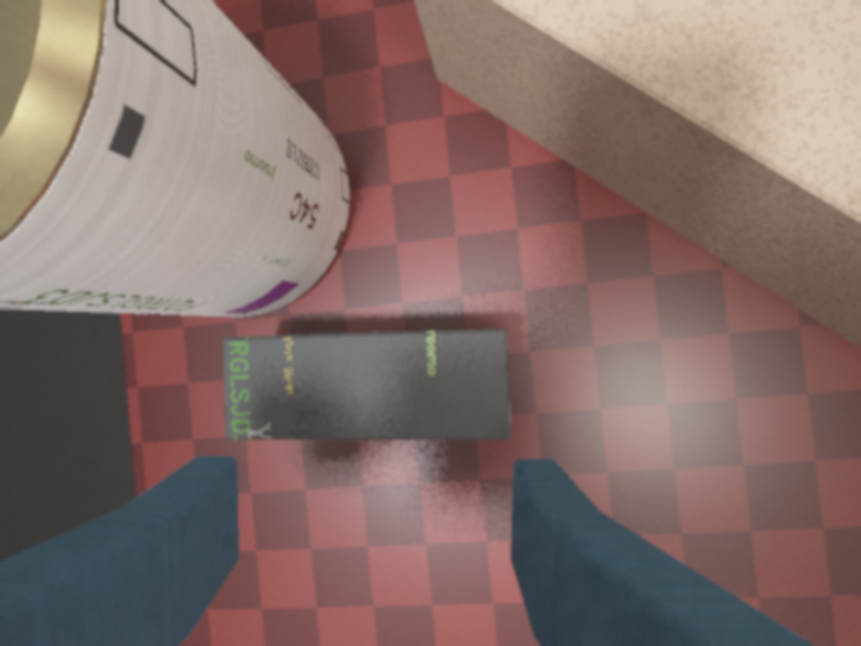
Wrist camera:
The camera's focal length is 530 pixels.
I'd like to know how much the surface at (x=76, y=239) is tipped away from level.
90°
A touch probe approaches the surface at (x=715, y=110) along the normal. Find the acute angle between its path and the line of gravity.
0°
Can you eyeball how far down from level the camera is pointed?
81°
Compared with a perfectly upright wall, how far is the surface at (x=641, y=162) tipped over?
0°
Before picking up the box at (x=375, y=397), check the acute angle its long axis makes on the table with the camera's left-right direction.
2°
